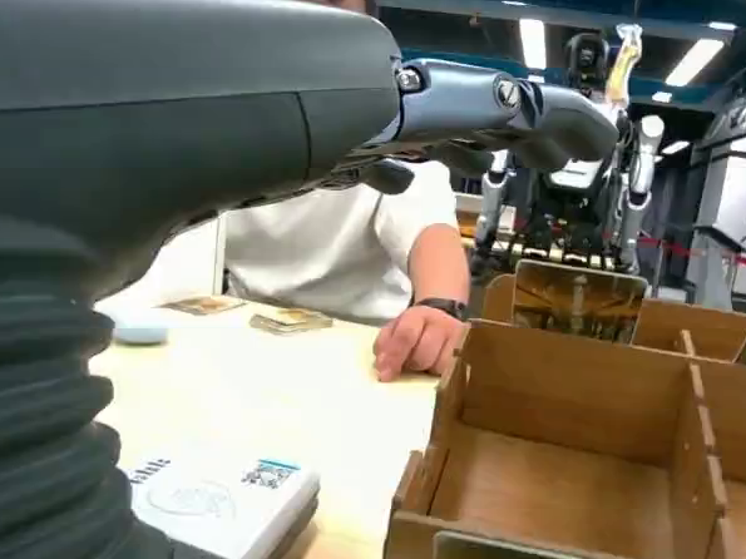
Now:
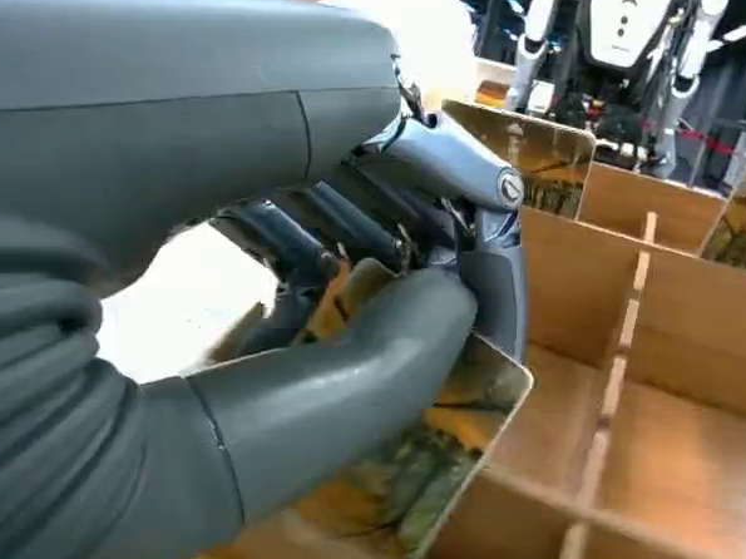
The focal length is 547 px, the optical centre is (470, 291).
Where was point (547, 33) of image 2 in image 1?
[507, 164]
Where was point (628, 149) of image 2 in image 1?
[596, 260]
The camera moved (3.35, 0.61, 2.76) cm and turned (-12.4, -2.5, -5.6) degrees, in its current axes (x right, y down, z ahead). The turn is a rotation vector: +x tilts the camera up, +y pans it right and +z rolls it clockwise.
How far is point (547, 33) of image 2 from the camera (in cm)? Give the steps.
Match in image 1: (507, 164)
Lens distortion: small
Corrected for the turn = (507, 164) rotated by (12.4, 2.5, 5.6) degrees = (554, 36)
Disparity in x = 554 - 547 = 7 px, too small to triangulate
Estimated depth ≈ 198.8 cm
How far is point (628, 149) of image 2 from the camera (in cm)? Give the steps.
Match in image 1: (596, 260)
Lens distortion: small
Corrected for the turn = (596, 260) rotated by (12.4, 2.5, 5.6) degrees = (635, 151)
Disparity in x = 635 - 628 = 7 px, too small to triangulate
Estimated depth ≈ 217.3 cm
